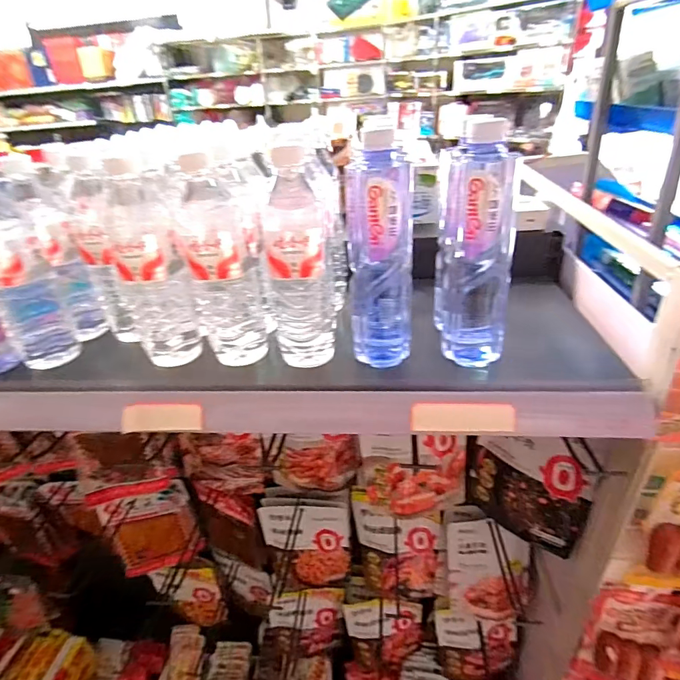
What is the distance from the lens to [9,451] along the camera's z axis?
820 millimetres

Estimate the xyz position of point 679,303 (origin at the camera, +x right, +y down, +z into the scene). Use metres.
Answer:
(0.302, -0.032, 0.379)

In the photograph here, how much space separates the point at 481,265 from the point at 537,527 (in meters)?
0.462

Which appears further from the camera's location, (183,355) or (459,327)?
(183,355)

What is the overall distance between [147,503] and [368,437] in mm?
545

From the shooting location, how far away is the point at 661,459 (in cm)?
43.2

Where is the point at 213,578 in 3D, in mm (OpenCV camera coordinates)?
(-311, 588, 1050)

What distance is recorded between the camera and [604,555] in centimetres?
55.4

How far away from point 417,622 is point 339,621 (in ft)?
0.605

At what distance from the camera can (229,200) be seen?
0.430 metres

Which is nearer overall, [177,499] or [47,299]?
[47,299]

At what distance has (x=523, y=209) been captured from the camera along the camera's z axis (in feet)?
2.057

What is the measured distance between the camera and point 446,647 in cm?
97.4

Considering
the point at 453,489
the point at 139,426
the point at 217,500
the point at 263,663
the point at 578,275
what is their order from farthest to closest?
1. the point at 263,663
2. the point at 217,500
3. the point at 453,489
4. the point at 578,275
5. the point at 139,426

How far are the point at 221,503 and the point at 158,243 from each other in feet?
2.110

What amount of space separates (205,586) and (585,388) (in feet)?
3.380

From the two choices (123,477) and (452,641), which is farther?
(452,641)

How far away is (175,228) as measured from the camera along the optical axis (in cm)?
43.9

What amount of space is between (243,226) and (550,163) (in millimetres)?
705

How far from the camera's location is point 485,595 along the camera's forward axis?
0.819 meters

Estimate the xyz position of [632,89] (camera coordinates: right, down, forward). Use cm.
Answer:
(39.5, -33.8, 57.6)

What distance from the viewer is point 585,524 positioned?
606 millimetres

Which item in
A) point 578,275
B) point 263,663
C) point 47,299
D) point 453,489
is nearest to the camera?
point 47,299
